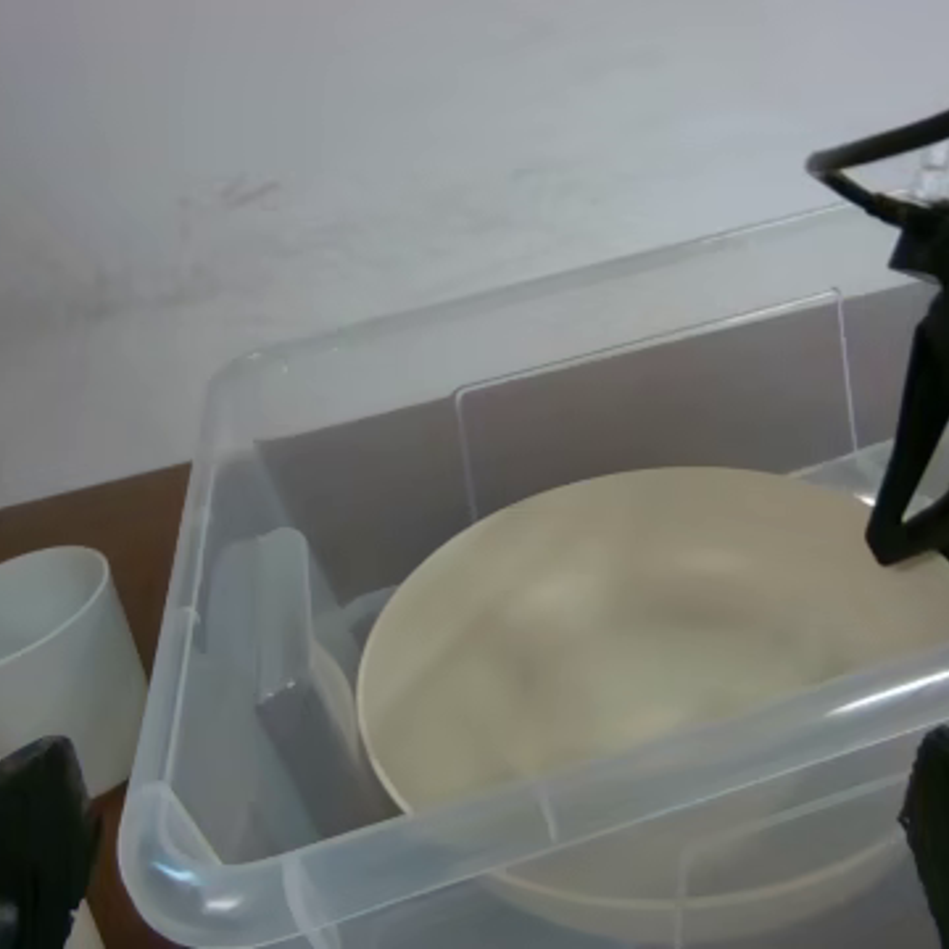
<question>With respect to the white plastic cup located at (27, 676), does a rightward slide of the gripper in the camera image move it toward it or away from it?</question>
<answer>away from it</answer>
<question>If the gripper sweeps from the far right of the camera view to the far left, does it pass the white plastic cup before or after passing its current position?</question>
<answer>after</answer>
